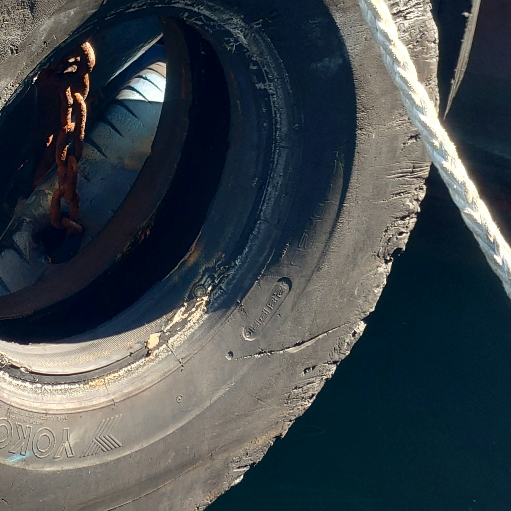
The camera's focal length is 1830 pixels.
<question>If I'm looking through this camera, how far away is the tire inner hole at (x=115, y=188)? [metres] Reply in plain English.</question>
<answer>It's 2.57 meters away.</answer>
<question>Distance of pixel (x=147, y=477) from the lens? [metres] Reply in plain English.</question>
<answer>Close to 2.16 meters.</answer>
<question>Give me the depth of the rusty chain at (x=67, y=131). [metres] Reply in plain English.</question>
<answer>That's 2.31 meters.</answer>
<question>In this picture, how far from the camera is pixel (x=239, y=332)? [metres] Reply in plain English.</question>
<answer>About 2.23 meters from the camera.</answer>
